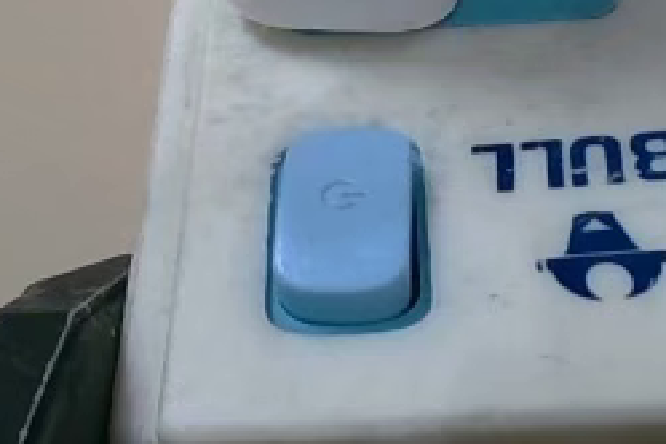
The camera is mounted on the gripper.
If this picture were rotated 180 degrees, would the blue switch end up to the right or left of the power strip? Answer in JSON.

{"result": "right"}

Moving the power strip only sideways to close the gap with the blue switch, does it go right or left? Answer in JSON.

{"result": "left"}

